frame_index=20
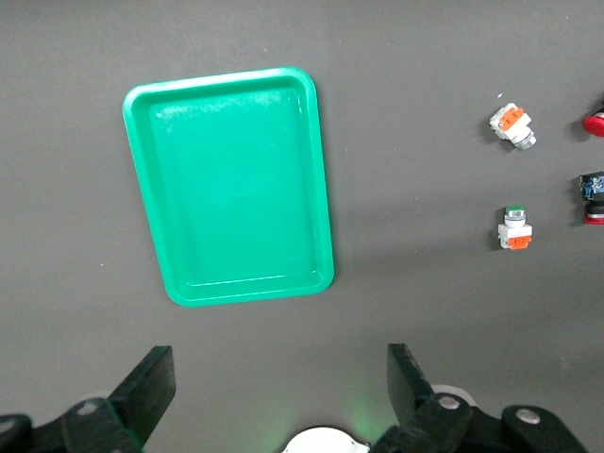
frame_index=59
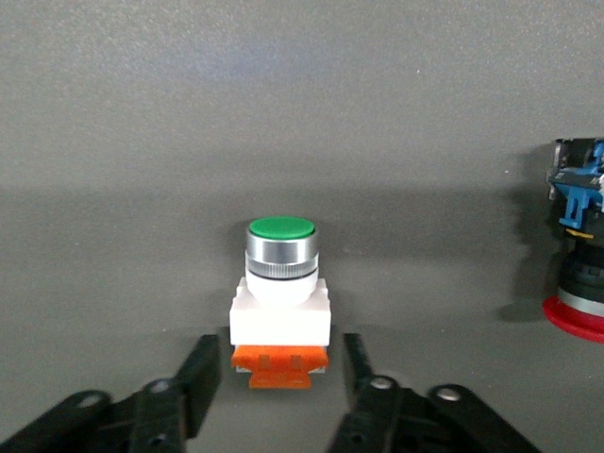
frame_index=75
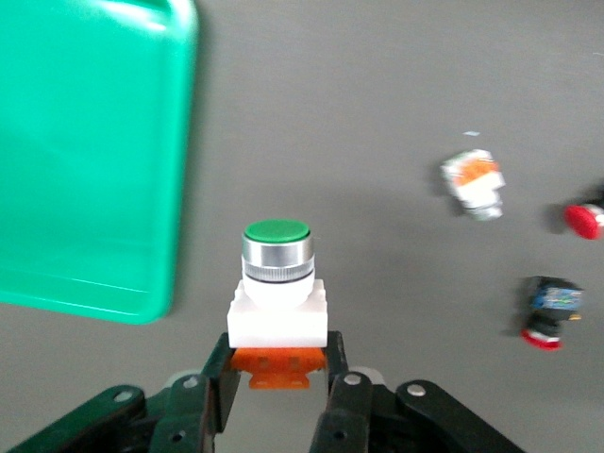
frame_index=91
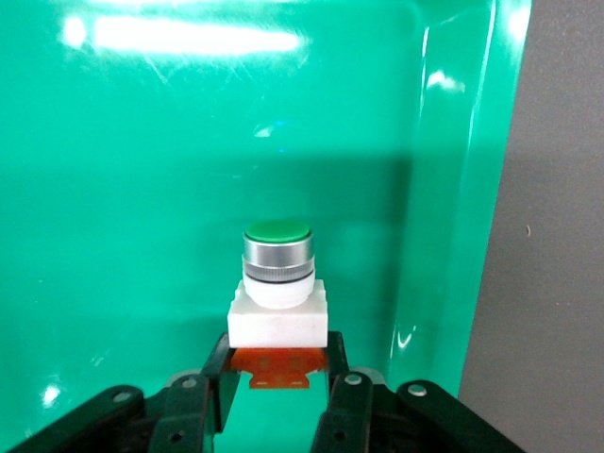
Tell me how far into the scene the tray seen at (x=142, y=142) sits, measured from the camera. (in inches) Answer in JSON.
{"answer_in": 6.0}

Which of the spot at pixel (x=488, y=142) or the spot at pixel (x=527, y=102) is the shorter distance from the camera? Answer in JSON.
{"answer": "spot at pixel (x=488, y=142)"}

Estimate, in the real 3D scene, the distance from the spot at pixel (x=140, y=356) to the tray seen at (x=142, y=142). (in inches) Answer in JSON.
{"answer_in": 4.2}

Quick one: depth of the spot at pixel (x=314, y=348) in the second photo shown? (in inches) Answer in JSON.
{"answer_in": 5.4}

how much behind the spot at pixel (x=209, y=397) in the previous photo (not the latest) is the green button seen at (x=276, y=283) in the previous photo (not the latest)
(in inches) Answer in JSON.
{"answer_in": 0.9}

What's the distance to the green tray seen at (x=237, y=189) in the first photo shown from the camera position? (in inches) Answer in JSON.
{"answer_in": 21.7}

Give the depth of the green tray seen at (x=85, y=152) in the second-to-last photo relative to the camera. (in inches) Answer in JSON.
{"answer_in": 13.8}

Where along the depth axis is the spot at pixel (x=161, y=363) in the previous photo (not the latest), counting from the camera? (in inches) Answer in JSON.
{"answer_in": 17.4}

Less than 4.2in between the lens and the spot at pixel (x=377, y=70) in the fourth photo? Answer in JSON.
{"answer": false}

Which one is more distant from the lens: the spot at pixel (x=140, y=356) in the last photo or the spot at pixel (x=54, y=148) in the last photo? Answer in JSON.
{"answer": "spot at pixel (x=140, y=356) in the last photo"}

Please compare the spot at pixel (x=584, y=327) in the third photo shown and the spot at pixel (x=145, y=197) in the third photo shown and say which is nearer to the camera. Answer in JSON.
{"answer": "spot at pixel (x=145, y=197) in the third photo shown"}

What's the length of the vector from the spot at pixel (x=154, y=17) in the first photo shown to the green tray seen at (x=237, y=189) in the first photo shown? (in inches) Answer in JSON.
{"answer_in": 9.9}

